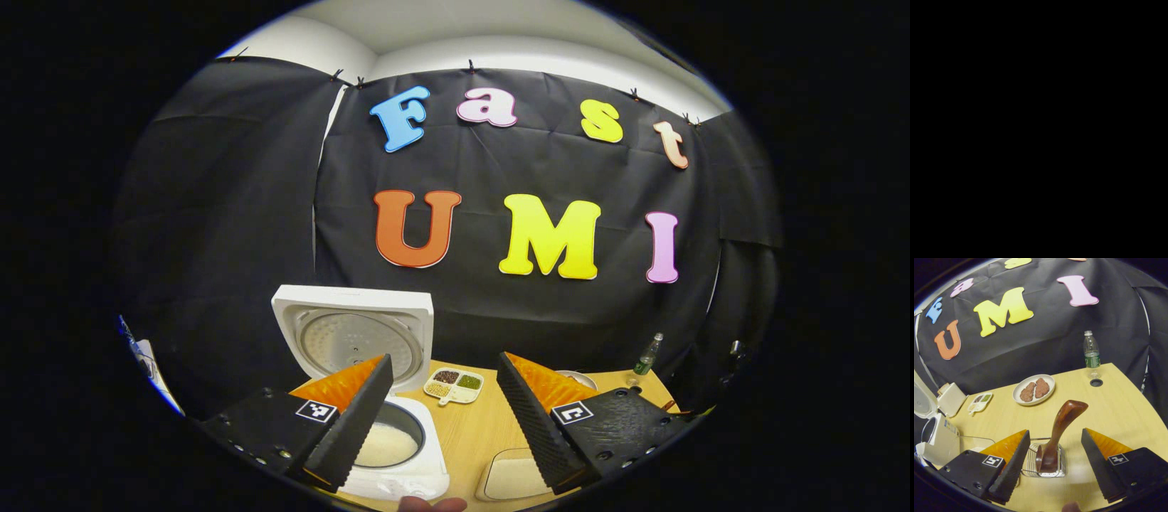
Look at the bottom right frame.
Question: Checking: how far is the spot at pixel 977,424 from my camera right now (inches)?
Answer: 16.9 in

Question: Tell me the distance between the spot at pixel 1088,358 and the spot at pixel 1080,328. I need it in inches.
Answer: 11.0 in

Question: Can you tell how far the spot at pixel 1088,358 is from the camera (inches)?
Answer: 15.0 in

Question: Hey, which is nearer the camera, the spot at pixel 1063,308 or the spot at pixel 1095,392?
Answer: the spot at pixel 1095,392

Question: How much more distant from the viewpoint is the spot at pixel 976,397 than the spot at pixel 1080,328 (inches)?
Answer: 4.6 in

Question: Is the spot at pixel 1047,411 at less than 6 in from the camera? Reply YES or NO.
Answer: NO

